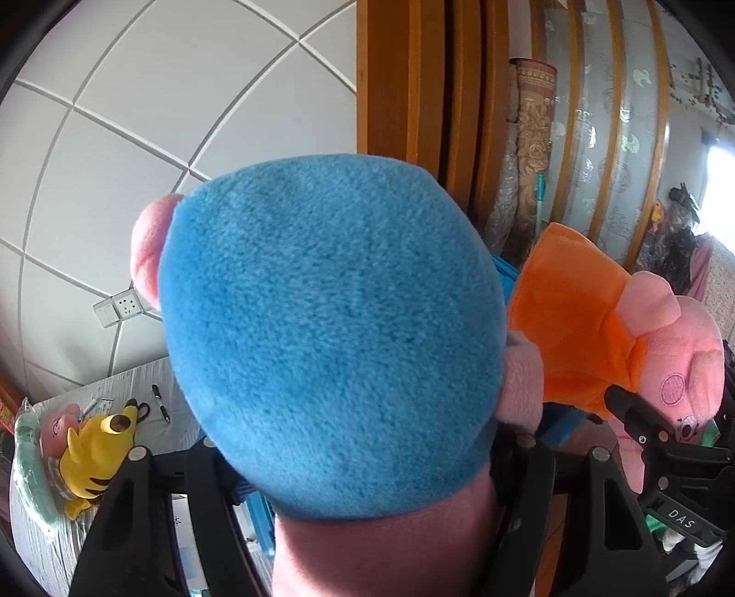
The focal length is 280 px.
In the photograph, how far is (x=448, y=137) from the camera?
66.8 cm

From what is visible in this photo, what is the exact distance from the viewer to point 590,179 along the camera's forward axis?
2.765 ft

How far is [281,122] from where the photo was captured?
1.849 ft

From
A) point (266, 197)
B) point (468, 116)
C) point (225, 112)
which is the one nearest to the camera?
point (266, 197)

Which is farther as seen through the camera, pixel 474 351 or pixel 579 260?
pixel 579 260

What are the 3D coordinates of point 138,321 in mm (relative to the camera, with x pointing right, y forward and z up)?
(-682, 637, -31)

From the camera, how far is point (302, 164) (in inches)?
2.37

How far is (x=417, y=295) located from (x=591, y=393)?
136 mm

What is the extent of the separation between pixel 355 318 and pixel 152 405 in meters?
0.72

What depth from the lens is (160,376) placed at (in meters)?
0.58

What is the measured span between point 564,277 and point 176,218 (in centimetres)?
18.0

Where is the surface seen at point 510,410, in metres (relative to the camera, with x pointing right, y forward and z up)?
(0.041, 0.069, -0.028)

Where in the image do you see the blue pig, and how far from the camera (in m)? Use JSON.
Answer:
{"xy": [331, 340], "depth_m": 0.053}

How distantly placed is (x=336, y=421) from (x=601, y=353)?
140 mm

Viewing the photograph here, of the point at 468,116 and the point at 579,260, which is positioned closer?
the point at 579,260

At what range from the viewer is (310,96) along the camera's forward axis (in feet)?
1.81

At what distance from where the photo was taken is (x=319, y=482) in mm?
54

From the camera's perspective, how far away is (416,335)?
0.06 meters
